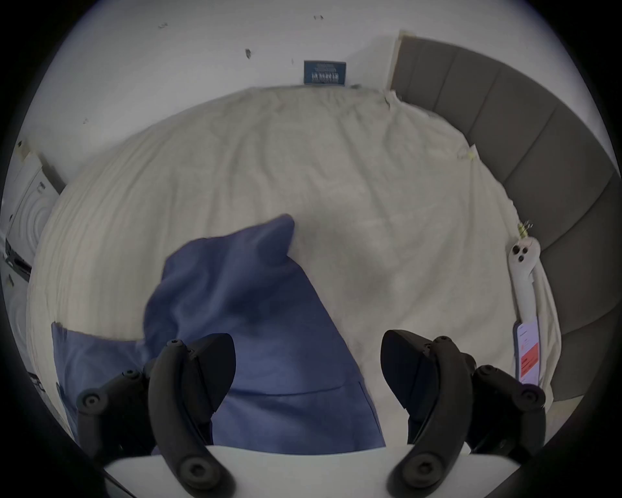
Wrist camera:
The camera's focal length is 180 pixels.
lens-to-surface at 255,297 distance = 157 millimetres
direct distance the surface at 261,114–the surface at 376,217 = 377 millimetres
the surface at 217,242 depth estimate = 181 millimetres
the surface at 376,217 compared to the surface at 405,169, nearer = the surface at 376,217
